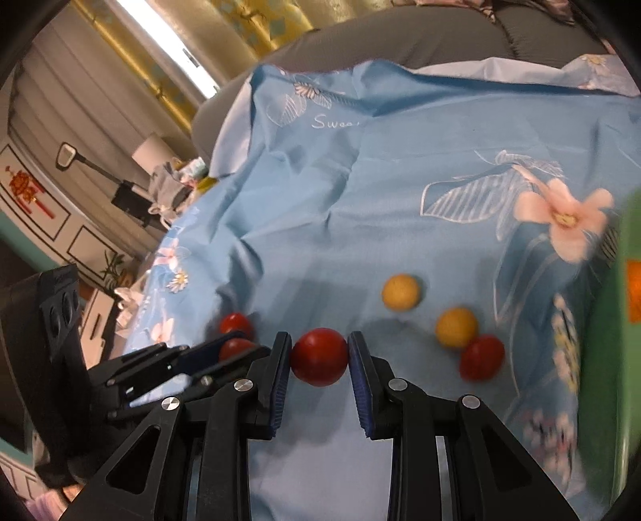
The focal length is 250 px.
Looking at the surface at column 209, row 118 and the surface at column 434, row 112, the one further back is the surface at column 209, row 118.
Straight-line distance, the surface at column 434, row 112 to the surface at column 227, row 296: 38.1 cm.
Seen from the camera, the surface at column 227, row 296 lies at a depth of 23.6 cm.
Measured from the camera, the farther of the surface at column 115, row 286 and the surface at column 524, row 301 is the surface at column 115, row 286.
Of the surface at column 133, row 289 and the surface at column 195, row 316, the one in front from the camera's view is the surface at column 195, row 316.
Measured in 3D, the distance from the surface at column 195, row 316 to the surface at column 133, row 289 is 54.2 cm.
